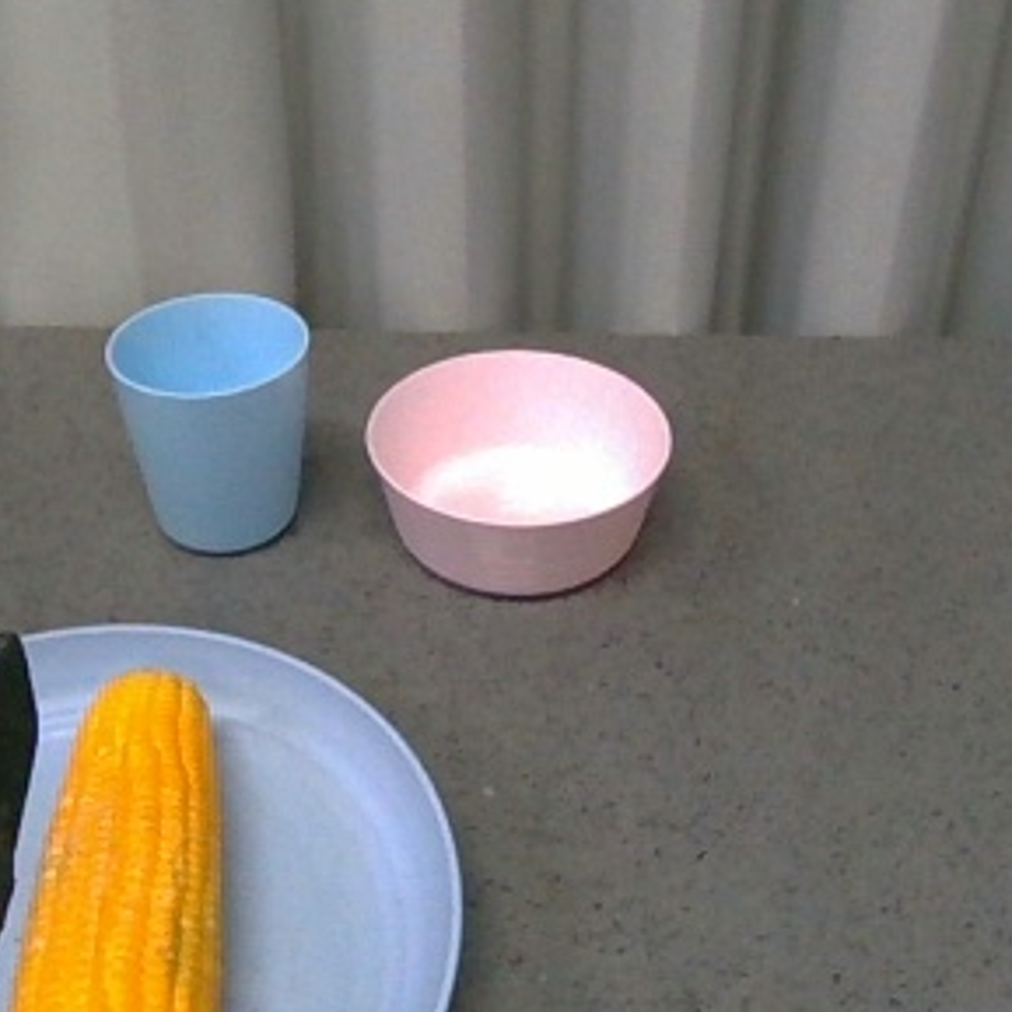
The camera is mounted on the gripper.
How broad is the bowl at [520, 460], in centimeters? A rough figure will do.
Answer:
11 centimeters.
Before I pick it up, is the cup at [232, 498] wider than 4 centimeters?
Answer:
Yes.
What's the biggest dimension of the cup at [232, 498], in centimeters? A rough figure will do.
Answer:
10 centimeters.
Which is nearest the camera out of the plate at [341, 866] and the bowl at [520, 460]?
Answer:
The plate.
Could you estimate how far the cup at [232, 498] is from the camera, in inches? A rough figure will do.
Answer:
21 inches.
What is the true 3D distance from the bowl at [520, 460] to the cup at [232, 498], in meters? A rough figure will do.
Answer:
0.13 meters.
